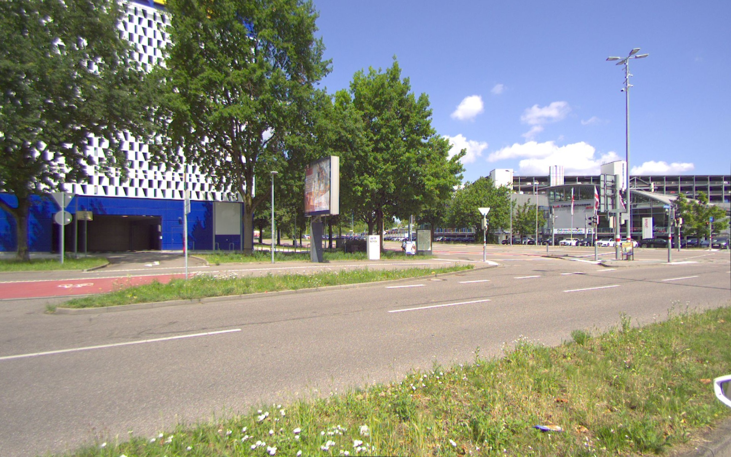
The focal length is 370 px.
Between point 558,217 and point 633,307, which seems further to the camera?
point 558,217

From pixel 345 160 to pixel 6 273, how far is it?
17.2 meters

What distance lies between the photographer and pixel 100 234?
38.3 metres

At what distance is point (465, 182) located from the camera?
74504mm

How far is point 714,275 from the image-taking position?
13935mm

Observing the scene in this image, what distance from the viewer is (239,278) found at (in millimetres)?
11160

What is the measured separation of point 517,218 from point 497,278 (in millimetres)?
54210

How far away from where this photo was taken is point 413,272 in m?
14.4

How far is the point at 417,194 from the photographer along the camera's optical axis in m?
30.1

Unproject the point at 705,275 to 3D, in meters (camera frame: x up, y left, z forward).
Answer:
(-1.59, -12.73, 14.15)

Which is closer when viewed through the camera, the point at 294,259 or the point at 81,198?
the point at 294,259

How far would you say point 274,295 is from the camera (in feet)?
32.2

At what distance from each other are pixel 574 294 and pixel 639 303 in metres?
1.63

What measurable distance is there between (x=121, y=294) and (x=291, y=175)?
15.3 m

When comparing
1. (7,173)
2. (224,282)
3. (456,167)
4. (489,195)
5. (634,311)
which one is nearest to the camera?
(634,311)

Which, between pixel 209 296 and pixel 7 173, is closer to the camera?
pixel 209 296

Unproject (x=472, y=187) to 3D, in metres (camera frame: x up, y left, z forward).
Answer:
(8.34, -20.53, 73.77)

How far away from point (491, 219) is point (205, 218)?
48902mm

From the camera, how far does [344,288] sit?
35.8 feet

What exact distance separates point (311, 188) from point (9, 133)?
1255 cm

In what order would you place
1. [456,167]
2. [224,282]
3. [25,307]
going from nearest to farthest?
[25,307], [224,282], [456,167]

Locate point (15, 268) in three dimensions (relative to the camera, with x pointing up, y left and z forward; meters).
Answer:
(-1.40, 13.74, 14.60)

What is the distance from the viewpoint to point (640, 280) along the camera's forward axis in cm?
1273
